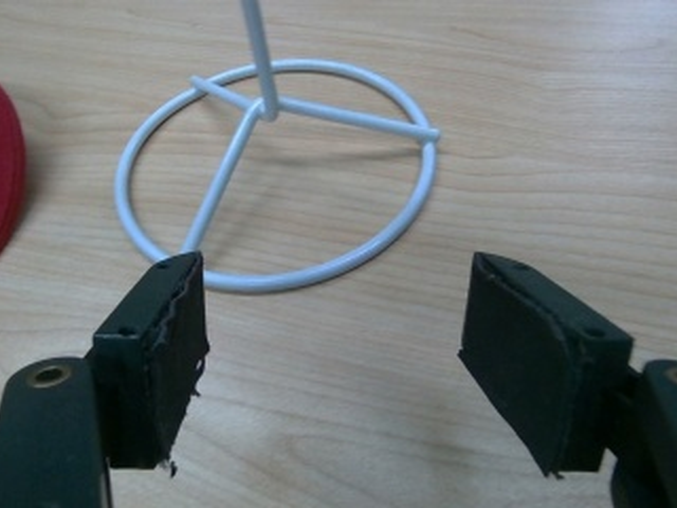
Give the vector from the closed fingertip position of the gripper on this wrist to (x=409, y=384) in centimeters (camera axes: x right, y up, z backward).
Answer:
(2.2, -2.9, -2.3)

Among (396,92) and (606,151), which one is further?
(396,92)

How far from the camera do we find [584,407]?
0.072 meters

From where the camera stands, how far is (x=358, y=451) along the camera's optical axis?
0.411 feet

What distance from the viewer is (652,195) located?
0.173 m

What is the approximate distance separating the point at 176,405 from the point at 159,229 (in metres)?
0.111

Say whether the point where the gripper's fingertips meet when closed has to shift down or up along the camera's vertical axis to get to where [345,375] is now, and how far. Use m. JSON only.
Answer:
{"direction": "down", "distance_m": 0.028}

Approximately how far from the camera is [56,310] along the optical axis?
0.155m

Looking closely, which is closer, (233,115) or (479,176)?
(479,176)

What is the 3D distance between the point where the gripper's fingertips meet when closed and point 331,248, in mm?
54

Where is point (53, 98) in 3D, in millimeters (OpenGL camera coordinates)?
(-153, 84, -232)

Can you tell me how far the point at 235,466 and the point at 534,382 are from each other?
0.275 ft

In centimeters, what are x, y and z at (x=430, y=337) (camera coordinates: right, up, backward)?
(2.8, -2.6, -14.4)

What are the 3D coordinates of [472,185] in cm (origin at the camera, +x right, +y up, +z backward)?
(5.0, 2.6, -17.9)

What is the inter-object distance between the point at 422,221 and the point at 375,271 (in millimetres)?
28

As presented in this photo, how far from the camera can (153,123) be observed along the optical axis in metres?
0.208

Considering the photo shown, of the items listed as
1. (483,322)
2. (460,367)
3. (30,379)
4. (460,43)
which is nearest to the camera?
(30,379)

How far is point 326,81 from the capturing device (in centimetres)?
22.4

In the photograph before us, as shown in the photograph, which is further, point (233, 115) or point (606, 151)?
point (233, 115)

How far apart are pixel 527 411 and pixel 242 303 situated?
9.8 centimetres

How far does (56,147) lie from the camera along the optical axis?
8.21 inches

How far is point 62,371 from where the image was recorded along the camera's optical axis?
63 millimetres

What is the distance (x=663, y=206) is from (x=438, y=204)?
75 millimetres

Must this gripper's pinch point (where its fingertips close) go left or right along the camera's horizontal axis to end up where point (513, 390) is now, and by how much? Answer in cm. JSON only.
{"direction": "right", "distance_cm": 3.3}

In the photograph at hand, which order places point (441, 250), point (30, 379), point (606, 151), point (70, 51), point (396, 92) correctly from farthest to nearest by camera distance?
1. point (70, 51)
2. point (396, 92)
3. point (606, 151)
4. point (441, 250)
5. point (30, 379)

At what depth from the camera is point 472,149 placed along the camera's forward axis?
0.626 ft

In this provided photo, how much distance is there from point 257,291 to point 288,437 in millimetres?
49
